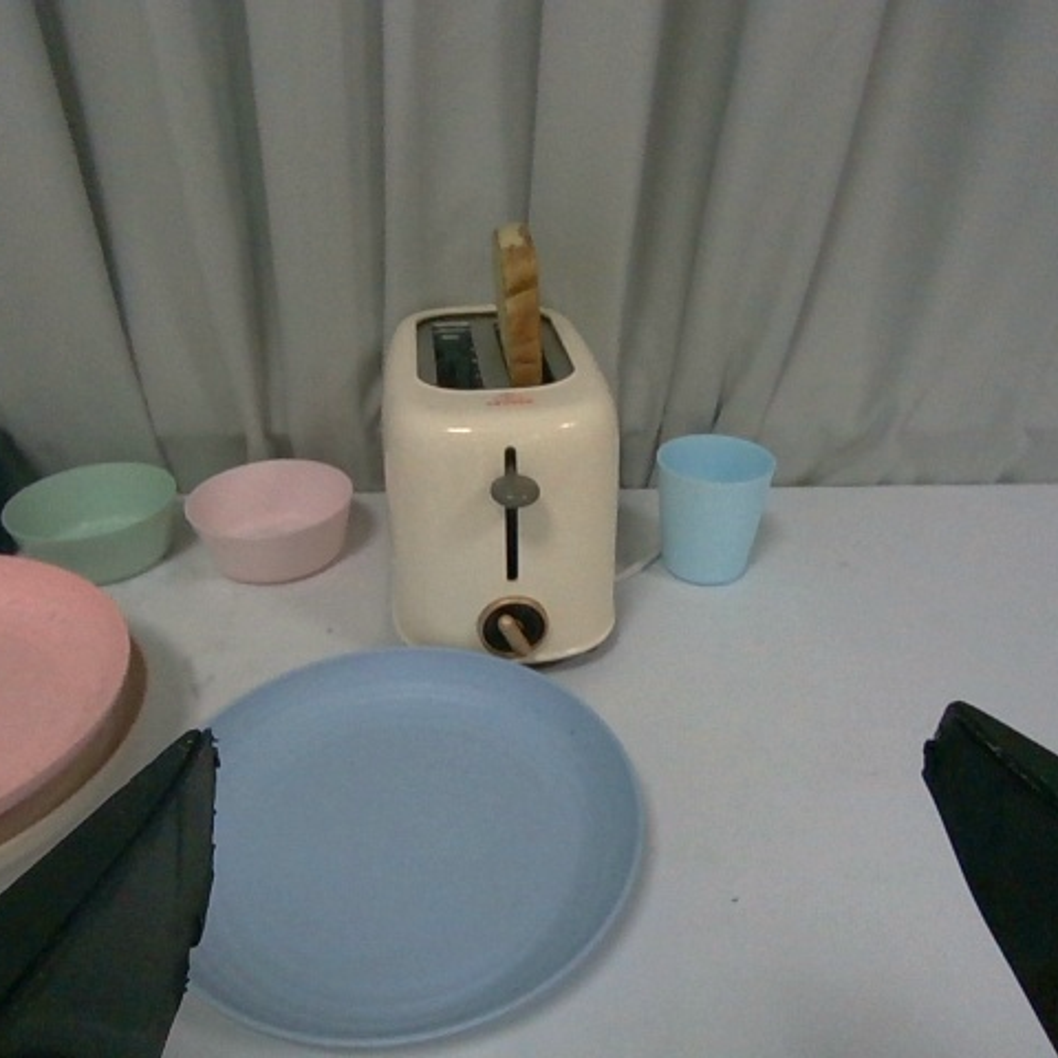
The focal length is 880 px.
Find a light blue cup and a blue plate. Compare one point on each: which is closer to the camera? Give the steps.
Light blue cup: at (717, 508), depth ≈ 56.0 cm
Blue plate: at (408, 825), depth ≈ 41.8 cm
Depths: 41.8 < 56.0
Answer: blue plate
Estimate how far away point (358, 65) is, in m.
0.54
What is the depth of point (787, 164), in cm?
55.3
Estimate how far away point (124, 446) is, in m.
0.69
